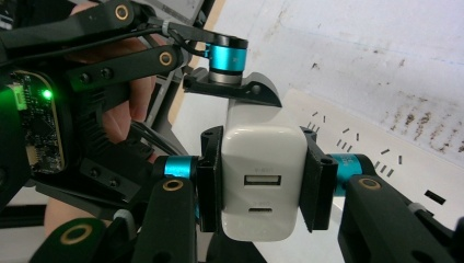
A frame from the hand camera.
would the white charger at (265, 146) be more than 1 cm across
Options: Yes | No
Answer:
Yes
What size is the white charger at (265, 146) along its longest edge?
Options: 10 cm | 6 cm
Answer:
6 cm
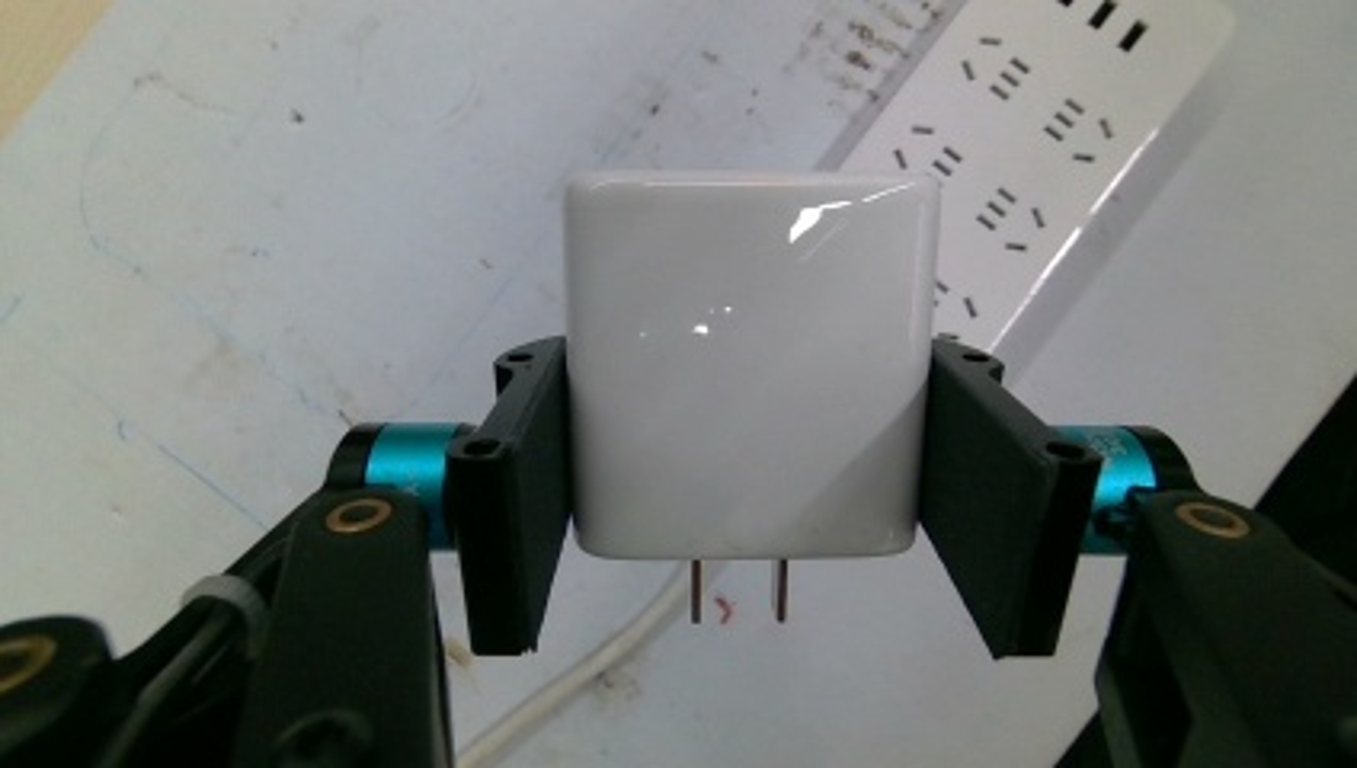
would the small white plug adapter at (750, 280) be more than 9 cm across
Options: Yes | No
Answer:
No
